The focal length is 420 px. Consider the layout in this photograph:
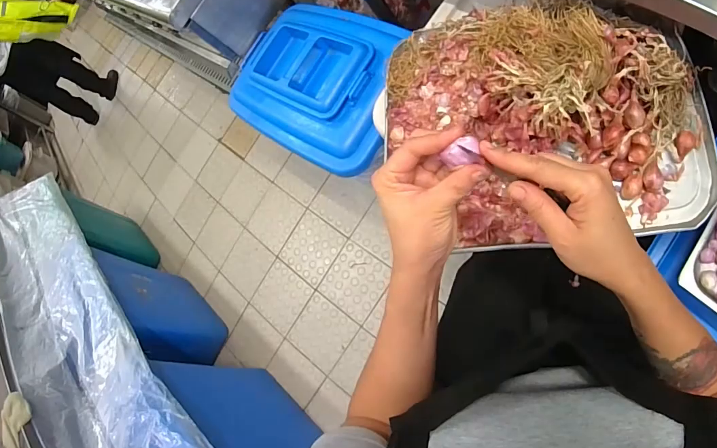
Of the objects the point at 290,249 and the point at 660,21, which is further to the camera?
the point at 290,249

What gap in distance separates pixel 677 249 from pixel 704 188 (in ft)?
0.422

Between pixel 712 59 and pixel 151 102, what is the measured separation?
8.571ft

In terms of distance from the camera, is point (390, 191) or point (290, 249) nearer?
point (390, 191)

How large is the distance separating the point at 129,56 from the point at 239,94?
7.849 feet

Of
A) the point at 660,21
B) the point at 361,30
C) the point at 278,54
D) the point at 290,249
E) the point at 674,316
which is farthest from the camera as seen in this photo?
the point at 290,249

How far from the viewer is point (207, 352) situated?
1430mm

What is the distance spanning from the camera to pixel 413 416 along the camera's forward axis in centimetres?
31.1

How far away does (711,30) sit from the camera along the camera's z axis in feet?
1.057

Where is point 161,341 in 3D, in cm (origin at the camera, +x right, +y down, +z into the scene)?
(-63.9, 38.8, 121.3)

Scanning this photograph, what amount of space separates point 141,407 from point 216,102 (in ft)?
4.852

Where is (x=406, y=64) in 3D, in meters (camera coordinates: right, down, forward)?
(0.070, -0.241, 0.597)

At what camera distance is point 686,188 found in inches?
15.92

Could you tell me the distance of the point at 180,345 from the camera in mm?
1297

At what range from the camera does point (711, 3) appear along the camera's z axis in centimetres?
31.7

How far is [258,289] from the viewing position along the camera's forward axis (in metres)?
1.485

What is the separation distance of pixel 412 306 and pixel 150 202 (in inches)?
76.97

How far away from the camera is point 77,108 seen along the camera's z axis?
2.661m

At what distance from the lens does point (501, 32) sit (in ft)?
1.615

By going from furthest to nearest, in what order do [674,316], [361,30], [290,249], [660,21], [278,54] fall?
[290,249]
[278,54]
[361,30]
[660,21]
[674,316]

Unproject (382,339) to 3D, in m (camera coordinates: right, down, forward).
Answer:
(0.021, 0.106, 0.377)

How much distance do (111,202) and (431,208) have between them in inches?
93.89
